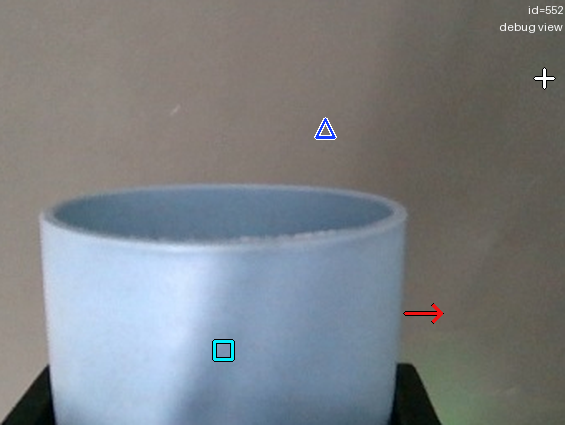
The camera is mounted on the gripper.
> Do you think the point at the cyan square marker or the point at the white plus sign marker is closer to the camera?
The point at the cyan square marker
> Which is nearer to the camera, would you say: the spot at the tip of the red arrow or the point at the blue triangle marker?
The point at the blue triangle marker
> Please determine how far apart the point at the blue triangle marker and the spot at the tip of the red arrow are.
29.6 cm
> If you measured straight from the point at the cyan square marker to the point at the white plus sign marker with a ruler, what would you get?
52.6 cm
